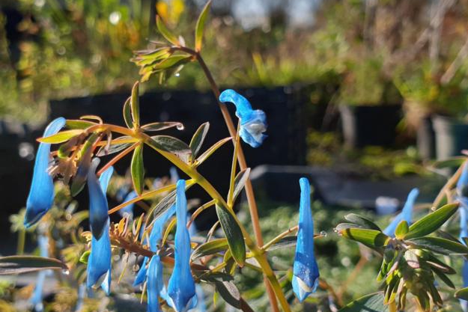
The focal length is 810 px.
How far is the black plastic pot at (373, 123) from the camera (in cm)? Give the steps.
Endpoints: (340, 118), (400, 118)
True size ≈ 9.9 cm
Size in the image = 400 − 340 = 60 px
Distance from the camera = focal length × true size / size in the image = 810 × 9.9 / 60 = 133.7 cm
